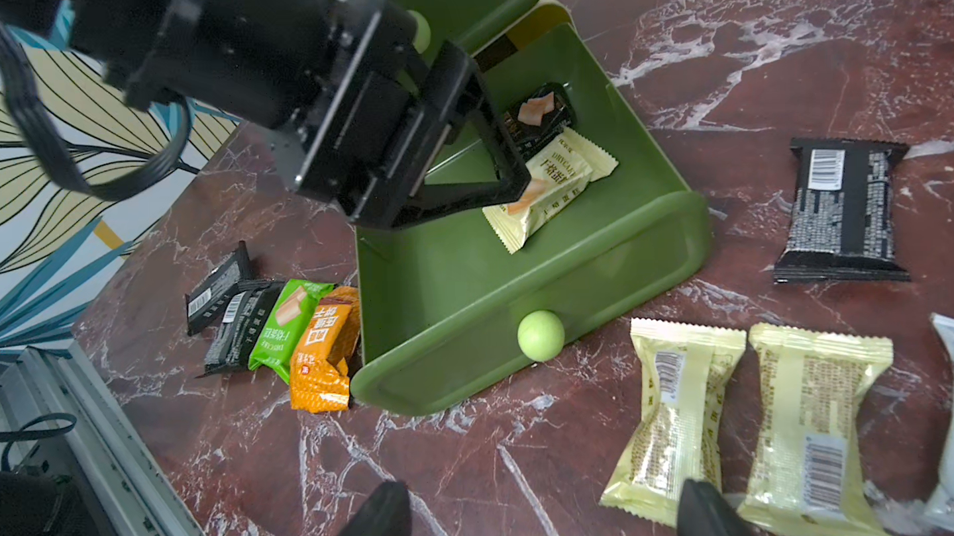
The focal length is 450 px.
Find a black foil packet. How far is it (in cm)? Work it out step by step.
Location: (841, 214)
Edge pixels: (840, 139), (842, 280)
Span in pixels = √((842 - 840)² + (280 - 139)²) = 141 px
Actual span ≈ 7.5 cm
Depth = focal length · actual span / span in pixels = 450 · 7.5 / 141 = 23.9 cm
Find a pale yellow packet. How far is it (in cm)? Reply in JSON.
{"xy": [686, 355], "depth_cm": 21.2}
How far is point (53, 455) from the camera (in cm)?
39.1
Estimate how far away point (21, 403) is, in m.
0.482
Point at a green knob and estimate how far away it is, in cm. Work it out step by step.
Location: (540, 333)
Edge pixels: (541, 310), (541, 361)
Span in pixels = 361 - 310 = 51 px
Actual span ≈ 2.4 cm
Depth = focal length · actual span / span in pixels = 450 · 2.4 / 51 = 21.2 cm
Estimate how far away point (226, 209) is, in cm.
51.9
